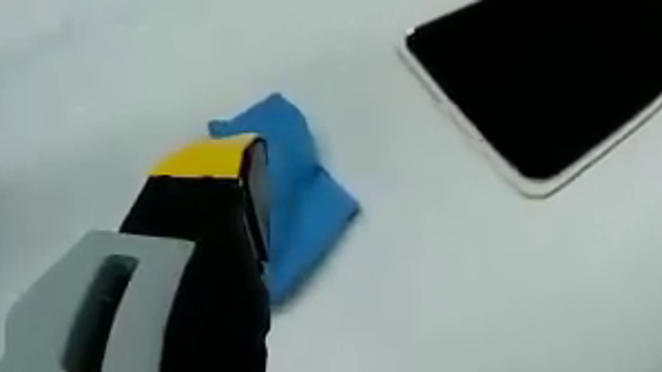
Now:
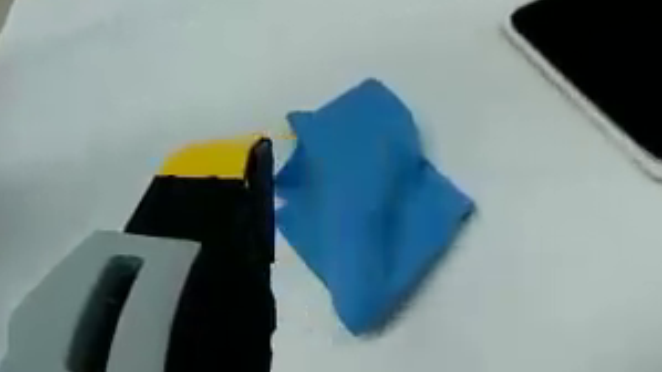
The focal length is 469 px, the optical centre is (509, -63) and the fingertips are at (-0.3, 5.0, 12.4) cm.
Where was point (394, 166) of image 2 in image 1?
[291, 171]
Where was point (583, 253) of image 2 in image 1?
[452, 255]
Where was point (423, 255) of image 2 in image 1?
[314, 249]
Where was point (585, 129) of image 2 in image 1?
[462, 145]
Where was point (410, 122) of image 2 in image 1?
[307, 132]
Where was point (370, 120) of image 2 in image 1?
[274, 130]
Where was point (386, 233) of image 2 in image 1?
[282, 232]
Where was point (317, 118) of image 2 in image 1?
[231, 127]
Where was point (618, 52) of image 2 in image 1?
[503, 72]
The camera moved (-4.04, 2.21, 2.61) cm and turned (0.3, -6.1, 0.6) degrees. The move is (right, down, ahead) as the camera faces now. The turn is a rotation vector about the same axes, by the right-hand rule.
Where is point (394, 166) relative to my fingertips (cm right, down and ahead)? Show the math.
Match in image 1: (291, 171)
Lens distortion: too large to triangulate
Estimated depth ~ 20.9 cm
Right of the camera ~ -5.7 cm
Down from the camera ~ 11.4 cm
Offset = (right, down, depth) - fingertips = (-5.7, 11.4, 20.9) - (-0.3, 5.0, 12.4) = (-5.4, 6.4, 8.5) cm
Would the fingertips close on that exact spot? no
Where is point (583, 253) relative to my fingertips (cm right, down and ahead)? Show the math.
Match in image 1: (452, 255)
Lens distortion: too large to triangulate
Estimated depth ~ 18.1 cm
Right of the camera ~ 3.5 cm
Down from the camera ~ 14.8 cm
Offset = (right, down, depth) - fingertips = (3.5, 14.8, 18.1) - (-0.3, 5.0, 12.4) = (3.8, 9.8, 5.7) cm
Would the fingertips close on that exact spot? no
